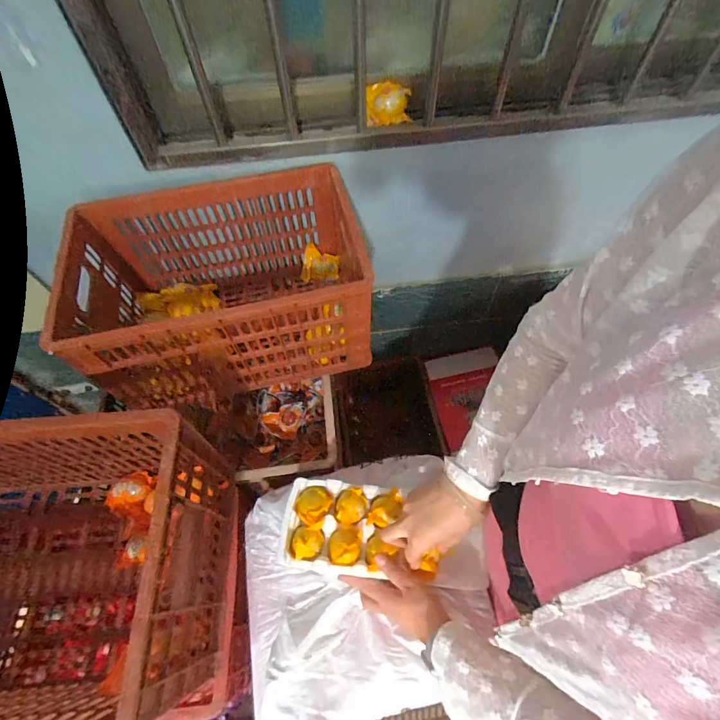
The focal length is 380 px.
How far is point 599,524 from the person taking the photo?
23.9 cm

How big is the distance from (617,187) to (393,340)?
0.69 meters

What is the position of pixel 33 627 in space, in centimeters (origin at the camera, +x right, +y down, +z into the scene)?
(-47.0, 38.5, 55.2)

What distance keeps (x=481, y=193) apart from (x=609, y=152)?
0.25 metres

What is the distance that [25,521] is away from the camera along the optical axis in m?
0.62

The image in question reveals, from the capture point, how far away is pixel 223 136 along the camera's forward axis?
26.51 inches

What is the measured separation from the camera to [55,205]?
2.561 feet

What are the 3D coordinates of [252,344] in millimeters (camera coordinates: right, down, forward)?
(-176, -25, 632)

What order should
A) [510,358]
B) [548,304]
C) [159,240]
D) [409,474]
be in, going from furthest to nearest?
1. [159,240]
2. [409,474]
3. [510,358]
4. [548,304]

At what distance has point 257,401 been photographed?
85.1cm

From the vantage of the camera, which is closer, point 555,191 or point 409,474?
point 409,474

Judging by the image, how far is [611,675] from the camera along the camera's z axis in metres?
0.22

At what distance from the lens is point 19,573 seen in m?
0.59

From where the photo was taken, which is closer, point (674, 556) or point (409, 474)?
point (674, 556)

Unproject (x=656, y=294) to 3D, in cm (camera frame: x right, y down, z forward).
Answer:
(18.9, -4.2, 24.4)

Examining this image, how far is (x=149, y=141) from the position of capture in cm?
64.4

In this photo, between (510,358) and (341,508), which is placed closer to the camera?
(510,358)

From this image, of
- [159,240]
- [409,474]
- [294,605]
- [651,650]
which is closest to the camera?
[651,650]

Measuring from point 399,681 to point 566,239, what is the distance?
3.076 ft

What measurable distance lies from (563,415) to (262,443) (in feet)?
2.37

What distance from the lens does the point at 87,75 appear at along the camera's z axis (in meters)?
0.58

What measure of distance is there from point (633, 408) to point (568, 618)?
146mm

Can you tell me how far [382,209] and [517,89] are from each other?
320 millimetres
